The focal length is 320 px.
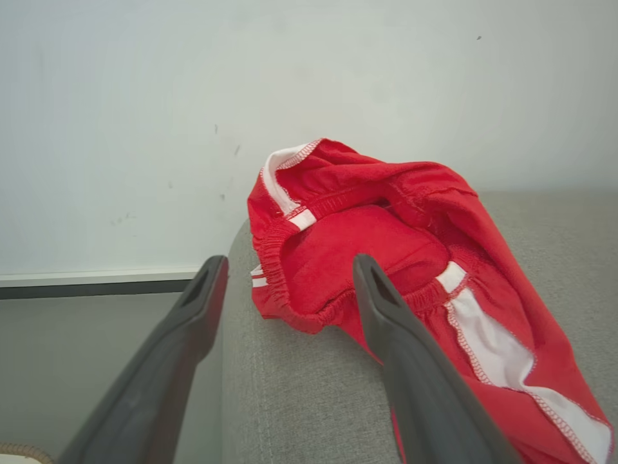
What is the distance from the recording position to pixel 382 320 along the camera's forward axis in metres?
0.083

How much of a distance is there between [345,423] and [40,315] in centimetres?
74.7

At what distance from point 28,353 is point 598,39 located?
3.875 ft

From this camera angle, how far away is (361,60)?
50.3 cm

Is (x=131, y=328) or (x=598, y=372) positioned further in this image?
(x=131, y=328)

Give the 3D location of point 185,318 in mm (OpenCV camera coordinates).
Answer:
(-33, 23, 81)

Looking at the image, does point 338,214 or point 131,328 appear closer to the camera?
point 338,214

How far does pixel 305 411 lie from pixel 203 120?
1.514 feet

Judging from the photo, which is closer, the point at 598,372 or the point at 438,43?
the point at 598,372

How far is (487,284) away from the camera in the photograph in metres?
0.217

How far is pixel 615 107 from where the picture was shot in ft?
1.985

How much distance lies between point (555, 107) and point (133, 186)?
2.561ft

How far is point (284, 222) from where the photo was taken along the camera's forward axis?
24.4 cm

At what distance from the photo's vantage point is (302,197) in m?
0.262

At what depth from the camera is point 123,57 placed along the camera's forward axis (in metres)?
0.452

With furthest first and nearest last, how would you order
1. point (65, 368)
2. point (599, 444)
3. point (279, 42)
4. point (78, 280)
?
point (78, 280) > point (65, 368) > point (279, 42) > point (599, 444)

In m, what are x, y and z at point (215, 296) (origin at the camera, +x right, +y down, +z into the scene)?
(-0.029, 0.020, 0.094)

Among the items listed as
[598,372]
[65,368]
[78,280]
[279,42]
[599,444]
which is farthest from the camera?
[78,280]

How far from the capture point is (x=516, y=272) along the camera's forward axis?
217 mm

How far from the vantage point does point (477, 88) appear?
0.551 metres

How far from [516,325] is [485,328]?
21 mm

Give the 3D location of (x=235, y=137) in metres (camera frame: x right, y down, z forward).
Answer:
(-0.124, -0.158, 0.542)
